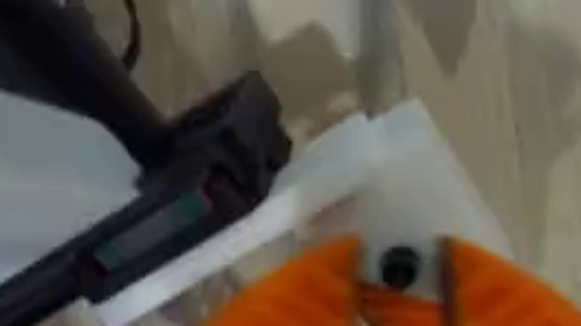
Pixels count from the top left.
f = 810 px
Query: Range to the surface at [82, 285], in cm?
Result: Close to 18.7 centimetres.
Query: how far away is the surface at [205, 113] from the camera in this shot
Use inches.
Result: Its depth is about 8.0 inches.
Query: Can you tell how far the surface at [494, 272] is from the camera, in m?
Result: That's 0.172 metres.
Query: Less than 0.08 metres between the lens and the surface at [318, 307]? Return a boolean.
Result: False
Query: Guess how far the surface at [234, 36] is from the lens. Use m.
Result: Looks like 0.364 metres.
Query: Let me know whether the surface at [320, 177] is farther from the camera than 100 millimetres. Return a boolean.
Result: True
